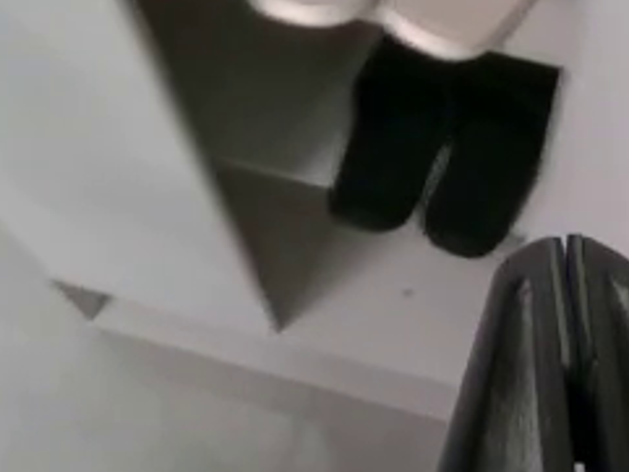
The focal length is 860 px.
the camera and the spot at pixel (345, 178) less than 30 centimeters apart? (yes/no) Answer: no
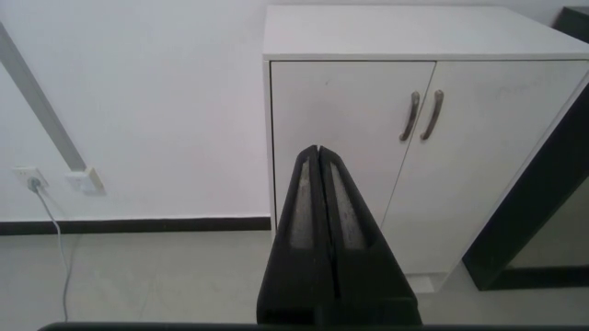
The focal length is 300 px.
the camera and the spot at pixel (37, 217) less than 60 centimeters apart? (yes/no) Answer: no
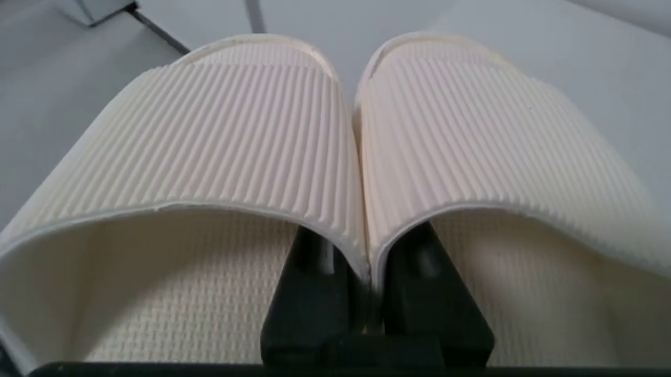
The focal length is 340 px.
the camera and the spot at pixel (585, 104) less than 70 centimeters apart? (yes/no) Answer: yes
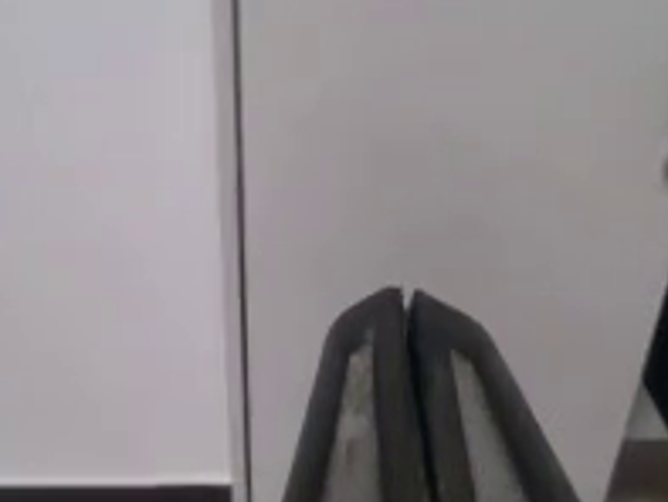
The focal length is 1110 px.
the camera and the spot at pixel (517, 191) less than 100 centimeters apart? (yes/no) Answer: yes
